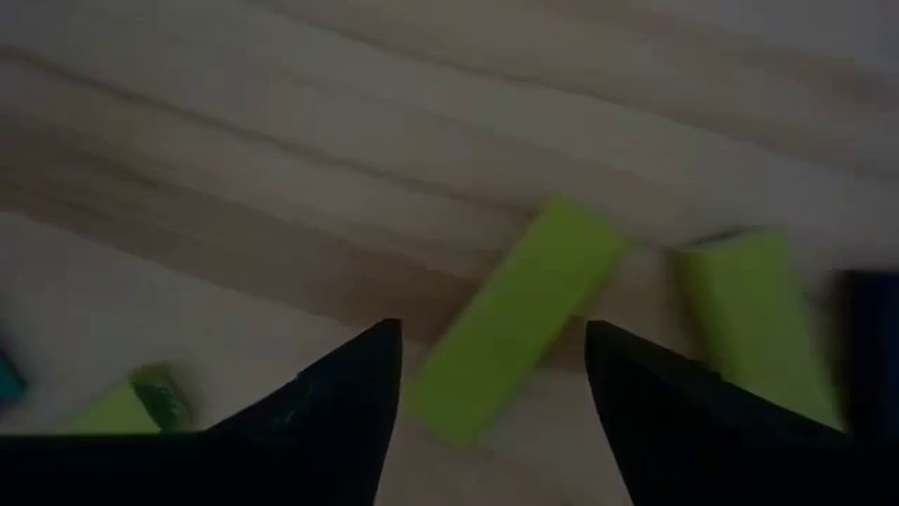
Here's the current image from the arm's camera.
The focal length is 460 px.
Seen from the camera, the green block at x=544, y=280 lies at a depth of 12.6 cm.
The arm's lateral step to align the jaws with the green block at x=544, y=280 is 1.5 cm right.
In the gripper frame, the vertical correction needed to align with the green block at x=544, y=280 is 0.5 cm up.
